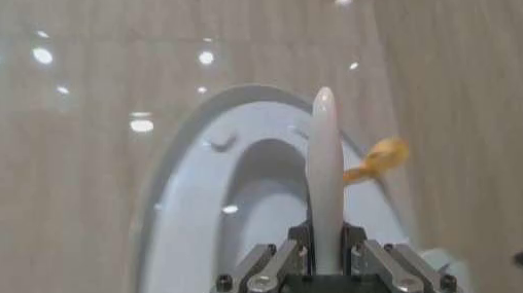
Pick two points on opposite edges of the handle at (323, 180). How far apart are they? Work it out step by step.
Actual size ≈ 2.0 cm
Edges: (307, 181), (343, 180)
Size in the image = √((343 − 307)² + (181 − 180)²) = 36 px
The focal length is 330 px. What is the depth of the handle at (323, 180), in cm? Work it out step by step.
Depth = focal length × actual size / size in the image = 330 × 2.0 / 36 = 18.3 cm
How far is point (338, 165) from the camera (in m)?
0.182
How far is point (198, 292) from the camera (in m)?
0.382
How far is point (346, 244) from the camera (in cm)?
17.1
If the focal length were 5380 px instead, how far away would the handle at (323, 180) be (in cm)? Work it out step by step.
Depth = focal length × actual size / size in the image = 5380 × 2.0 / 36 = 298.9 cm
